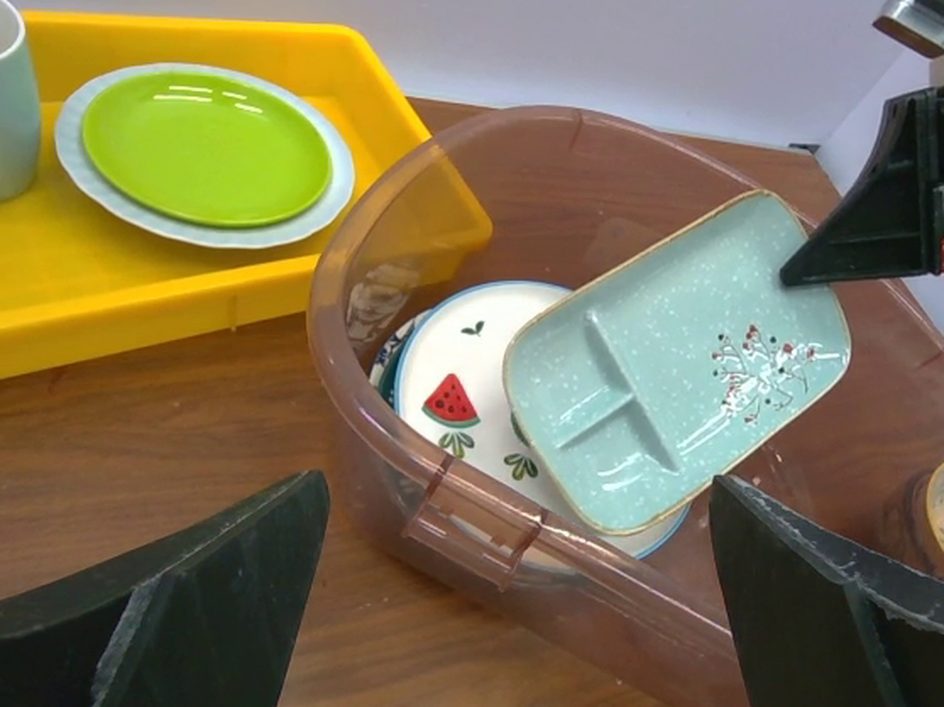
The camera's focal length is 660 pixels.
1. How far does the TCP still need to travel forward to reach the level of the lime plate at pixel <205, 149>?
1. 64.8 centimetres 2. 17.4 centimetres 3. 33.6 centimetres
3. 33.6 centimetres
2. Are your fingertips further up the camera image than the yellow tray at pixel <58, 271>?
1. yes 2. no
2. no
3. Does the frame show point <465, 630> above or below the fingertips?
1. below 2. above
1. below
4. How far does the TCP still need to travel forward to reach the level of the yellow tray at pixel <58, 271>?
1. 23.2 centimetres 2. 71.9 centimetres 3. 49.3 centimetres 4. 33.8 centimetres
1. 23.2 centimetres
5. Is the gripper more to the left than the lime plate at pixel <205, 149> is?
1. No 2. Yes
1. No
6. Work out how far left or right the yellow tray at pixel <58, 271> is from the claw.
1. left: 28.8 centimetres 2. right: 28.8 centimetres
1. left: 28.8 centimetres
